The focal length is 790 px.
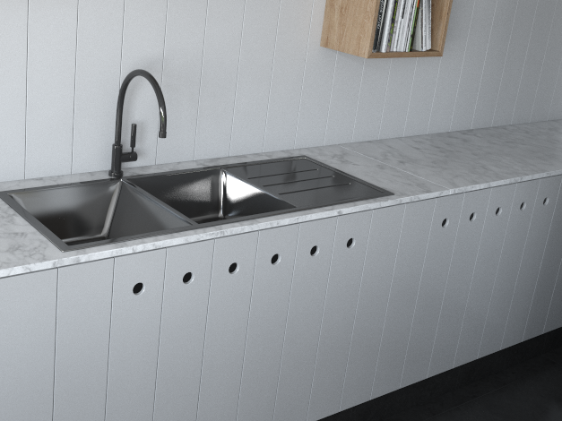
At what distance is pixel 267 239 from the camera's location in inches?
89.3

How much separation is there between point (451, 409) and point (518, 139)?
1.26 meters

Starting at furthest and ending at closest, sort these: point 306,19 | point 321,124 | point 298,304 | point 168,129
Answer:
point 321,124, point 306,19, point 168,129, point 298,304

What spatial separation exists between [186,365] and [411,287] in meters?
0.93

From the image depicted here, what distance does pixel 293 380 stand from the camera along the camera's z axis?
8.40 feet

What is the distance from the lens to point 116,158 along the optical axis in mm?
2443

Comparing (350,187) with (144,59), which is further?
(350,187)

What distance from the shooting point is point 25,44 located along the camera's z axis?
7.20 ft

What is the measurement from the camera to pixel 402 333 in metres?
2.86

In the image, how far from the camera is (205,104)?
8.77 ft

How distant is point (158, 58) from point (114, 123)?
25cm

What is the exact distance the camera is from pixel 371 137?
3.27 meters

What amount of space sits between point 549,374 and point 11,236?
245 centimetres

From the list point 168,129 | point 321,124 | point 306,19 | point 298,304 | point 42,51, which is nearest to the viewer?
point 42,51

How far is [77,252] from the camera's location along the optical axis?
6.22 feet

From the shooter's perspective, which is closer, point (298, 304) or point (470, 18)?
point (298, 304)

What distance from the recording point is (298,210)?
7.74 feet

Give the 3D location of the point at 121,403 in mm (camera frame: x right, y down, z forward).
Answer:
(-429, 520, 2125)

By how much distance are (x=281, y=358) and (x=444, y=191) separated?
80cm

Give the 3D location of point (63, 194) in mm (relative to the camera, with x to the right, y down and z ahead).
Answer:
(-646, -46, 2311)

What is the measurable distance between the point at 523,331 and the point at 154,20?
6.72 feet

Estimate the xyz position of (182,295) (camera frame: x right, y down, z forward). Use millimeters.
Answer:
(-266, 229, 2133)

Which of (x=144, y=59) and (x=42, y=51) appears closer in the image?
(x=42, y=51)
